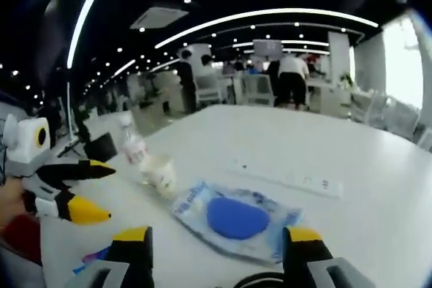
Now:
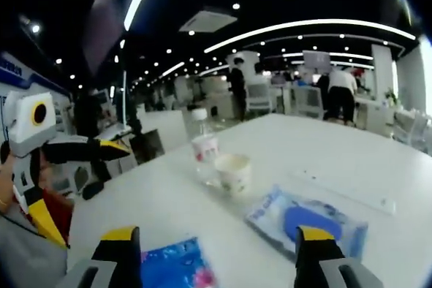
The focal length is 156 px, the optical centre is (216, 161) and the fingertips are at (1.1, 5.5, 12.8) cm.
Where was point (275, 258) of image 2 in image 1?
[199, 249]
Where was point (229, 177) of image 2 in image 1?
[153, 176]
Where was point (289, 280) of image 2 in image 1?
[212, 268]
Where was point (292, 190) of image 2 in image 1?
[219, 181]
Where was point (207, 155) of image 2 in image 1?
[135, 158]
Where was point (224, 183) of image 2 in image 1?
[150, 182]
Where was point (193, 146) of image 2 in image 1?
[124, 150]
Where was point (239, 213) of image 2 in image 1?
[166, 209]
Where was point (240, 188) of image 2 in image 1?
[165, 186]
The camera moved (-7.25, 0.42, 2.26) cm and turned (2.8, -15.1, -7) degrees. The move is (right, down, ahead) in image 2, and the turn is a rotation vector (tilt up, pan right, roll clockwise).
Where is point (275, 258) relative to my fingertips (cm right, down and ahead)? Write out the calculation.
Same point in image 1: (199, 249)
Lens distortion: too large to triangulate
Depth ≈ 17.8 cm
Right of the camera ≈ 8.4 cm
Down from the camera ≈ 13.7 cm
Offset = (right, down, depth) − fingertips = (8.4, 13.7, 17.8) − (1.1, 5.5, 12.8) = (7.3, 8.2, 5.0) cm
Between the fingers? no
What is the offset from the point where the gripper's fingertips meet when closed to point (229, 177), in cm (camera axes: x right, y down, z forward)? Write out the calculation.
Same point in image 1: (153, 176)
Lens distortion: too large to triangulate
Depth ≈ 27.6 cm
Right of the camera = (x − centre x) × depth ÷ focal length = (229 − 216) × 27.6 ÷ 156 = 2.3 cm
Down from the camera = (y − centre y) × depth ÷ focal length = (177 − 161) × 27.6 ÷ 156 = 2.8 cm
Offset = (right, down, depth) − fingertips = (2.3, 2.8, 27.6) − (1.1, 5.5, 12.8) = (1.2, -2.7, 14.8) cm
Between the fingers? no
